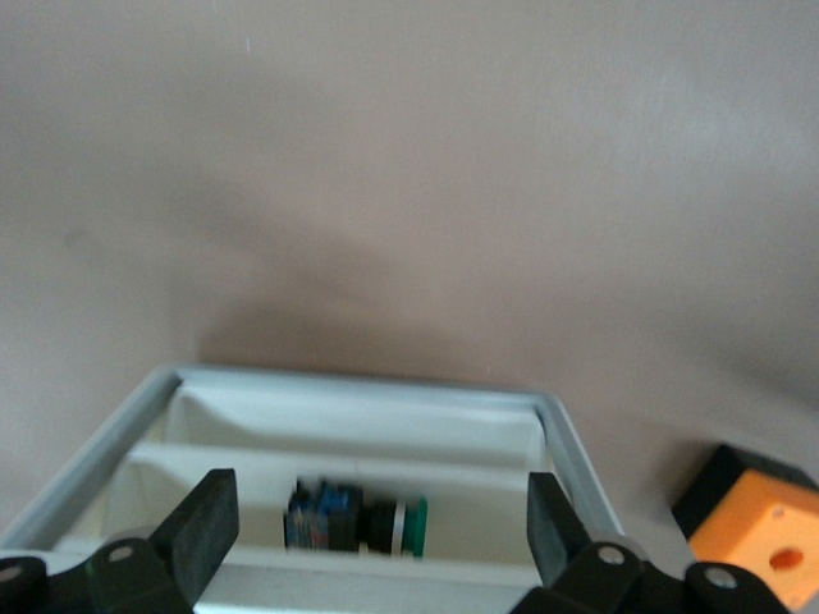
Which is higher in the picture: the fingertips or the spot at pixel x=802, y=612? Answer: The fingertips
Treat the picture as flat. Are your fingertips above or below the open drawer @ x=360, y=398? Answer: Below
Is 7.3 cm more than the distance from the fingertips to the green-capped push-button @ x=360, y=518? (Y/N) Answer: N
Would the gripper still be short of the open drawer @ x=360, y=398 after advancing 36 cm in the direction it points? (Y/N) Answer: N
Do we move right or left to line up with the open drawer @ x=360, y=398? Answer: Left
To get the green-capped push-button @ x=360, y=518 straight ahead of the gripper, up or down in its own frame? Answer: Down
